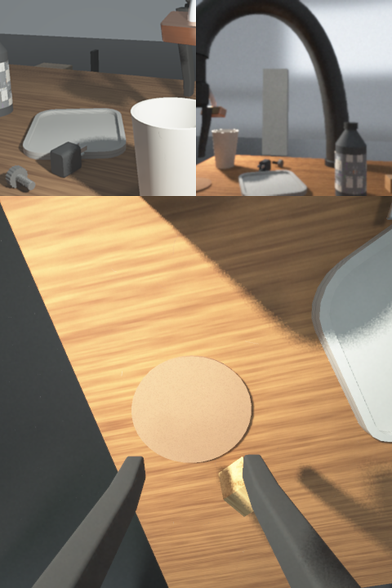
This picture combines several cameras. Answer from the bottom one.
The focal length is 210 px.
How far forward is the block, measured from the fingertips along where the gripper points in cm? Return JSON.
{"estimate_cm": 4.5}

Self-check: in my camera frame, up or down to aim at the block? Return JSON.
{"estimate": "down"}

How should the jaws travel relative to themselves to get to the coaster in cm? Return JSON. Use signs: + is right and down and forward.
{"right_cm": -0.2, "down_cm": -0.4, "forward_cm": 6.5}

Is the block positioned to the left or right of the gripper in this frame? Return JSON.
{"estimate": "right"}

